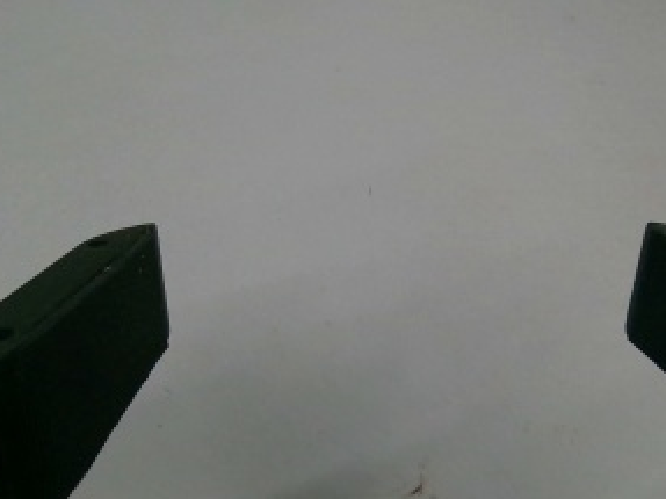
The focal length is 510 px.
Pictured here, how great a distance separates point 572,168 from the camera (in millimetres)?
217

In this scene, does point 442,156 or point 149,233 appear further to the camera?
point 442,156

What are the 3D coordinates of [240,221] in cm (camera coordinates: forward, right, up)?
(18.7, -3.4, 1.0)

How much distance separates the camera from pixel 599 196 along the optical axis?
20.9 centimetres

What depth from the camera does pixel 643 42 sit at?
286 mm

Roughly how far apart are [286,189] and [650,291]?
13.7 centimetres

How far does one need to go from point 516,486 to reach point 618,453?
35 millimetres

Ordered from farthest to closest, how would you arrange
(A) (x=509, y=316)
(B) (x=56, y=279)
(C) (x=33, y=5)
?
(C) (x=33, y=5) > (A) (x=509, y=316) > (B) (x=56, y=279)

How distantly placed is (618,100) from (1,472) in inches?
11.18

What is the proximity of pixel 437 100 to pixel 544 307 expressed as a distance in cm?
11.4

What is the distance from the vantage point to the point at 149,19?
0.840ft

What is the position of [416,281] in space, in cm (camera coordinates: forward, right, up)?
(17.8, 3.0, -1.1)

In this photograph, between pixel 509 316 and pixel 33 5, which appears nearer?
pixel 509 316

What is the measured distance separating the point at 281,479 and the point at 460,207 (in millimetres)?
119

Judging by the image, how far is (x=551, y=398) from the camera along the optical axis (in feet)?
0.511

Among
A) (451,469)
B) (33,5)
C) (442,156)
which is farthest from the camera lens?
(33,5)

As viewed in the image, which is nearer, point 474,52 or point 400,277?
point 400,277

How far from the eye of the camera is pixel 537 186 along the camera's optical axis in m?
0.209

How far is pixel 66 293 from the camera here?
0.072 metres

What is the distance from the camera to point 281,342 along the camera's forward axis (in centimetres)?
16.1

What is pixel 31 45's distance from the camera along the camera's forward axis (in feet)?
0.776

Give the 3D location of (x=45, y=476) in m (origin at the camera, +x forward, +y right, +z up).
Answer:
(0.067, -0.036, -0.029)

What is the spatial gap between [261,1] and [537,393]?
240 mm
